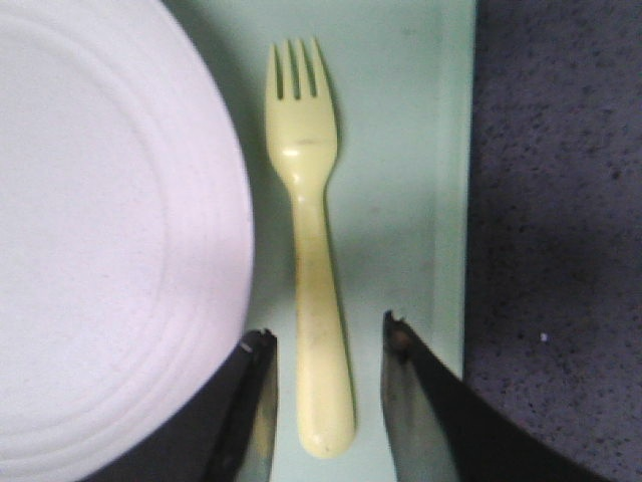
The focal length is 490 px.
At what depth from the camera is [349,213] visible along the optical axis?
0.191m

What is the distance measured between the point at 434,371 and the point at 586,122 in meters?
0.141

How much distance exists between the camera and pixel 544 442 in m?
0.195

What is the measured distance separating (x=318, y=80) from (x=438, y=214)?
67 mm

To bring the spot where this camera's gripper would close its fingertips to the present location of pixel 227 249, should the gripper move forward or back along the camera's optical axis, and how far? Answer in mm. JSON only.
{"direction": "forward", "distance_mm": 61}

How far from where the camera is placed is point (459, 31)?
18.0 centimetres

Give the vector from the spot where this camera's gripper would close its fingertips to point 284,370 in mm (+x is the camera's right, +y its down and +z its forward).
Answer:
(-16, 24, 81)

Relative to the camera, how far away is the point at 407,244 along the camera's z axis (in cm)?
19.0

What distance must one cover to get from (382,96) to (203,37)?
0.071m

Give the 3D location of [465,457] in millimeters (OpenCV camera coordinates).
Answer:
(19, 30, 65)

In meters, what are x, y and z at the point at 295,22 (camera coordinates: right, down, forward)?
(-0.008, -0.077, 0.186)

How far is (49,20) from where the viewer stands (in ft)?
0.613

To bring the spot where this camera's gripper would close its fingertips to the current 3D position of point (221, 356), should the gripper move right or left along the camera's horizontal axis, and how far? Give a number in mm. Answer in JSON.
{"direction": "left", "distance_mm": 36}

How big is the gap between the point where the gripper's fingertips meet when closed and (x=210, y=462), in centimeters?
5.4

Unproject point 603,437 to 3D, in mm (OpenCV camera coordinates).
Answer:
(111, 81, 194)

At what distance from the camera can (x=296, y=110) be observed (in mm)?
181

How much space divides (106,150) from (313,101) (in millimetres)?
82

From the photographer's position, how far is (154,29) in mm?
165

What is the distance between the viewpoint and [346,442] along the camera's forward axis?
19.3 cm

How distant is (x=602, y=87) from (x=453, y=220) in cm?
7.3

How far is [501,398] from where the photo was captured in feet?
0.638

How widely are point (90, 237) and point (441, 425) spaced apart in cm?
16.4
